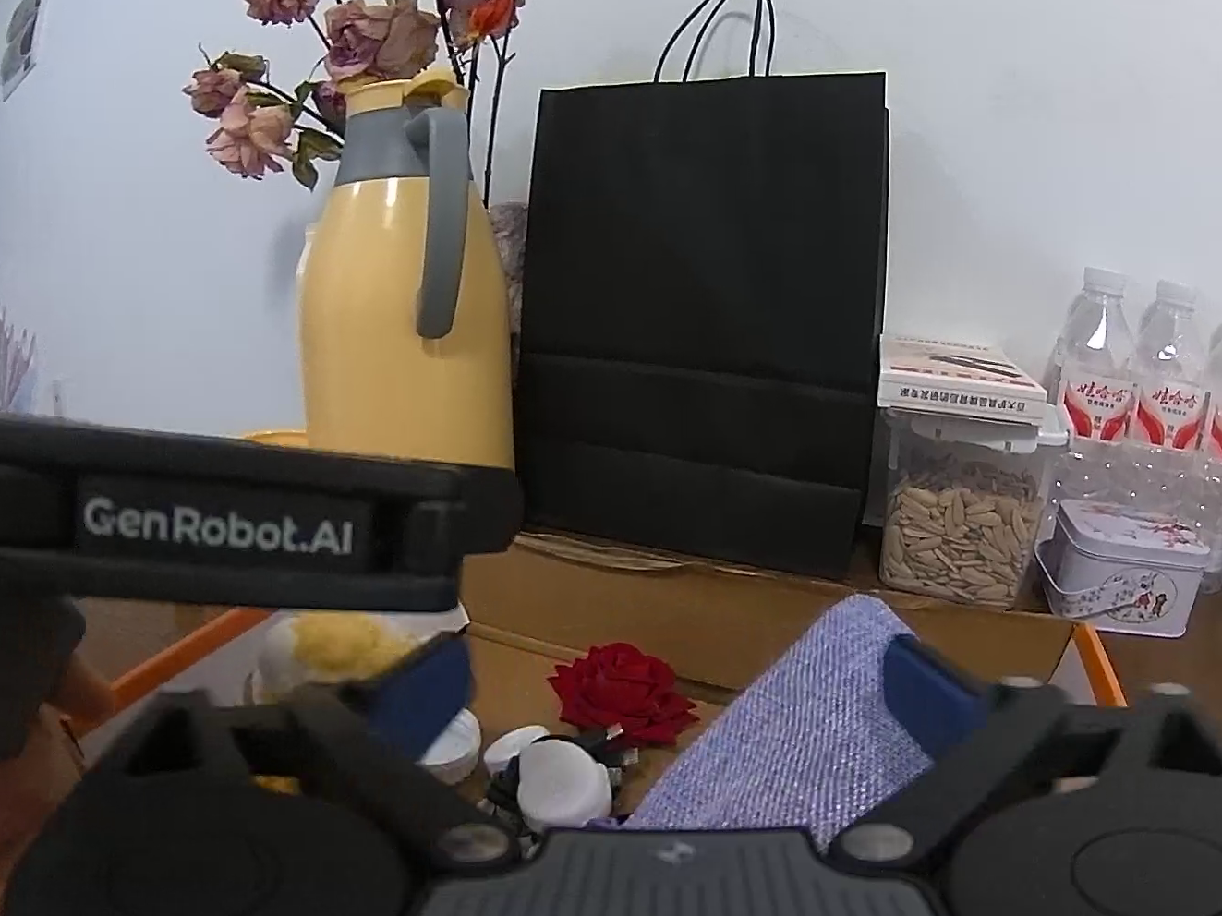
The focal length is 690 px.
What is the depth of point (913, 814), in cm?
6.0
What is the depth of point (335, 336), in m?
0.360
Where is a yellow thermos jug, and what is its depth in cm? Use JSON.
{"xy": [407, 368], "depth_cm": 36.4}
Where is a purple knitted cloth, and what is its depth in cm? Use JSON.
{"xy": [807, 748], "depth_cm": 16.6}
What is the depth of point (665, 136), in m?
0.422
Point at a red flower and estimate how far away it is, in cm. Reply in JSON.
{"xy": [618, 685], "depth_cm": 27.5}
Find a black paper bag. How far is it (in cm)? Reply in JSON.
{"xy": [695, 402], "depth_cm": 45.8}
